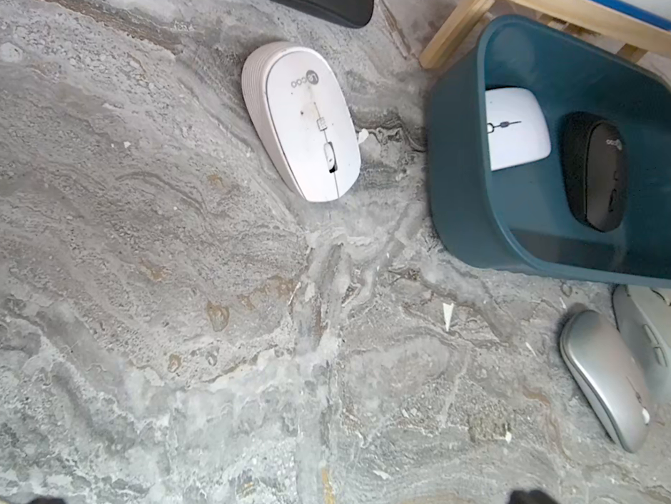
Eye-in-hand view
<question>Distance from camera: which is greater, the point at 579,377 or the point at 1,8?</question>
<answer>The point at 579,377</answer>
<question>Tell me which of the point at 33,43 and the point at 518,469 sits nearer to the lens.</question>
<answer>The point at 33,43</answer>
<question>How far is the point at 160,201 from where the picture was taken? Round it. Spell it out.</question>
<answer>Twenty-five centimetres</answer>
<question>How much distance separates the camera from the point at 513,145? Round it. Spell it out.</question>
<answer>Thirty-six centimetres</answer>
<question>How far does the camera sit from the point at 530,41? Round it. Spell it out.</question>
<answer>Thirty-four centimetres</answer>
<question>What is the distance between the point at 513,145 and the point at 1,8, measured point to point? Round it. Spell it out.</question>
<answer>Thirty-three centimetres</answer>
